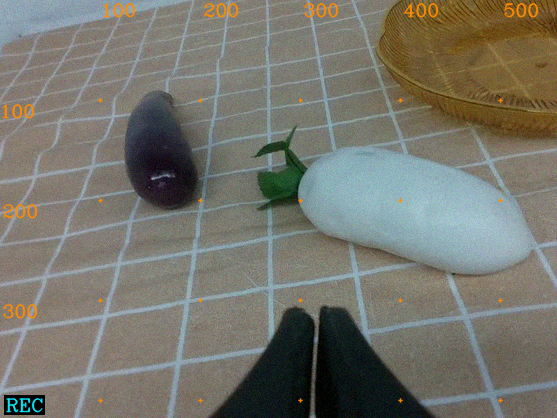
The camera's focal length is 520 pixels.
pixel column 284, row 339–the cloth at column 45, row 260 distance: 292mm
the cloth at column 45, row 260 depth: 347mm
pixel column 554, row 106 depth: 352mm
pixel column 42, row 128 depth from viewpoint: 488mm
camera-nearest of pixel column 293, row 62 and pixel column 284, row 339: Pixel column 284, row 339
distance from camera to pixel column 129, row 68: 554mm
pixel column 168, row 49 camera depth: 570mm
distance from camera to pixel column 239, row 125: 425mm
